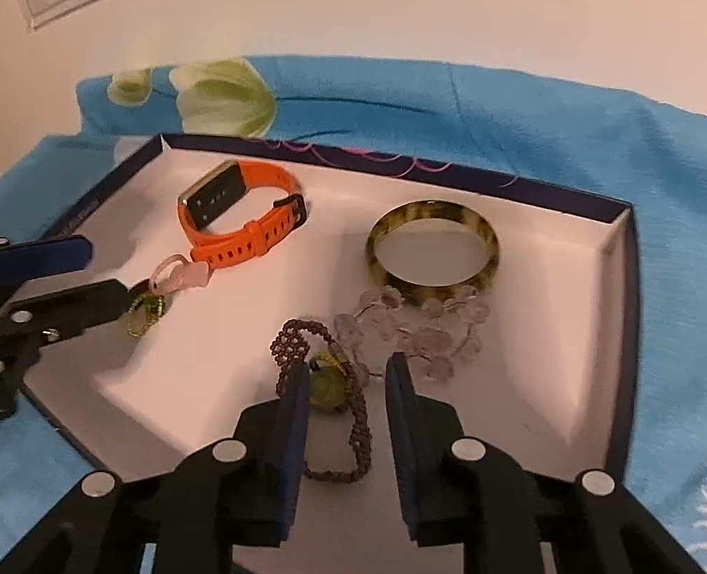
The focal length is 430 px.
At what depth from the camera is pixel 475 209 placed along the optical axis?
0.663 ft

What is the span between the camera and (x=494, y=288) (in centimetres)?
18.0

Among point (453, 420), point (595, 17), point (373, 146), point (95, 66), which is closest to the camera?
point (453, 420)

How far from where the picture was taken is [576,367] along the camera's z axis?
0.492ft

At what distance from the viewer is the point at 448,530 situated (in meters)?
0.068

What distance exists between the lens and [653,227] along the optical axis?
19.0cm

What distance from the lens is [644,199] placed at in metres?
0.214

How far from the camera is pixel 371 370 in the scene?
159mm

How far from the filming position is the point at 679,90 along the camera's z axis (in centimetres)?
18.6

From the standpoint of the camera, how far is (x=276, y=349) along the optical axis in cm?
17.2

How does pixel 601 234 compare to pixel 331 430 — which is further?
pixel 601 234

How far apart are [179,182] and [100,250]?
0.235ft

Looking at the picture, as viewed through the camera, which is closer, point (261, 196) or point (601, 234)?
point (601, 234)

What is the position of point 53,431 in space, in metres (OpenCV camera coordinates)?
(-0.140, 0.070, 0.158)

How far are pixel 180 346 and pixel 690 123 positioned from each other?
1.007ft

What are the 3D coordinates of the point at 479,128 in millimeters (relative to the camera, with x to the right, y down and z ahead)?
(79, -98, 248)

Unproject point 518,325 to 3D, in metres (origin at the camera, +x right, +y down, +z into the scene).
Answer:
(0.067, 0.016, 0.166)

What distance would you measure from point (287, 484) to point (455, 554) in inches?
2.98

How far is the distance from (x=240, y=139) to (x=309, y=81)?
84 mm

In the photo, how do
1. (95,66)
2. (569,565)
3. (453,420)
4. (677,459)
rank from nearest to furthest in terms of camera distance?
(569,565) → (453,420) → (677,459) → (95,66)

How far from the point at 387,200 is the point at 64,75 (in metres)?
0.543

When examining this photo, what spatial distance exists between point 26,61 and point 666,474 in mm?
846

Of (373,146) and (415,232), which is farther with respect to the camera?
(373,146)
